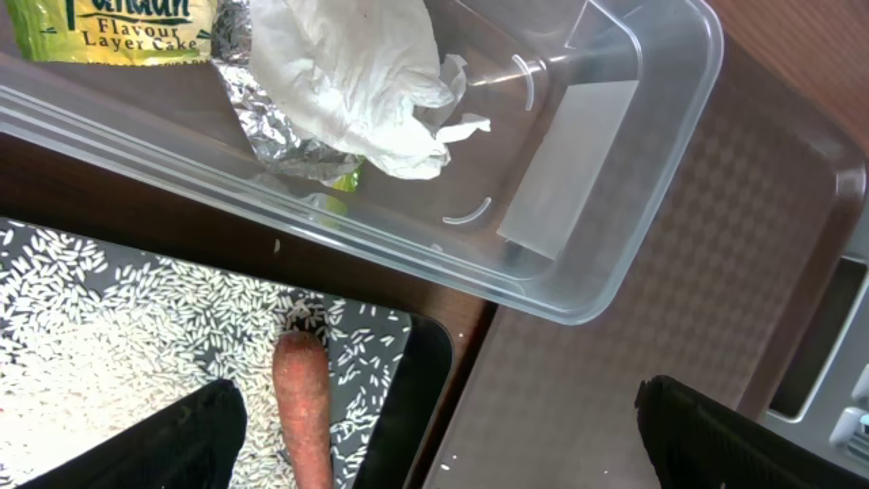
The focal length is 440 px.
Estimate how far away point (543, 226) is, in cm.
21.9
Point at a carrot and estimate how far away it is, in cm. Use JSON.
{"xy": [300, 361], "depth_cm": 21.1}
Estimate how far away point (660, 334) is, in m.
0.33
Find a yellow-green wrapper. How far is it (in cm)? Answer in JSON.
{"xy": [131, 33], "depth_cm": 17.1}
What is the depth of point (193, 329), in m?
0.21
